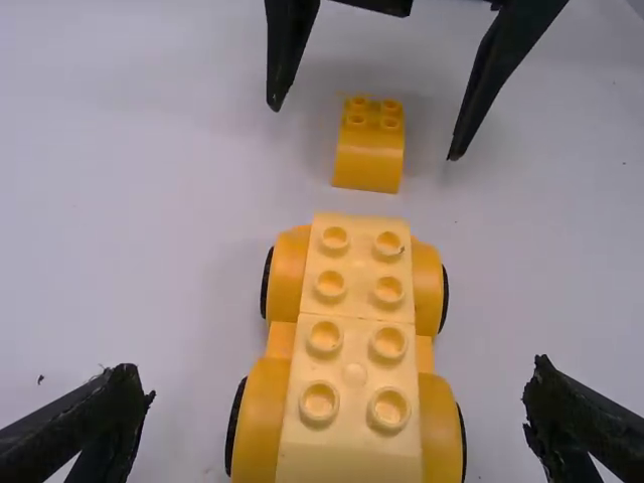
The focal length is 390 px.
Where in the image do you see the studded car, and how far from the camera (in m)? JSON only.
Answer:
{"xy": [354, 362], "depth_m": 0.101}

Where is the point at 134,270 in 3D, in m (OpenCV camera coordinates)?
(-0.079, 0.010, 0.158)

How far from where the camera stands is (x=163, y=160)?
0.655 feet

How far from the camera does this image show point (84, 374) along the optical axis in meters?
0.131

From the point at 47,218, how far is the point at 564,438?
0.203 metres

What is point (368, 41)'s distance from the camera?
29.7 cm

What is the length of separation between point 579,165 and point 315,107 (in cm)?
15.5

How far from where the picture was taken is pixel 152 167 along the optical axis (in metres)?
0.196

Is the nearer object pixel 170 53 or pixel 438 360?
pixel 438 360

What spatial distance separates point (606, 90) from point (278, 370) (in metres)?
0.302

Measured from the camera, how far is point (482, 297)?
6.30 inches

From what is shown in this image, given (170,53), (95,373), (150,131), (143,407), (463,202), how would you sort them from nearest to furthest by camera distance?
(143,407) < (95,373) < (463,202) < (150,131) < (170,53)

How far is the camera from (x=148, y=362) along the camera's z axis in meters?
0.135

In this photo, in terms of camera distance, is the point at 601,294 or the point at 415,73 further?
the point at 415,73

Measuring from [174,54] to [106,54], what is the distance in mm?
45

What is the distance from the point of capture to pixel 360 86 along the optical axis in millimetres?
257

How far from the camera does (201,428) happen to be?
123 millimetres

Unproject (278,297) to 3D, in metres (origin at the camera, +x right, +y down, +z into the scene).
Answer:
(-0.017, 0.017, 0.126)
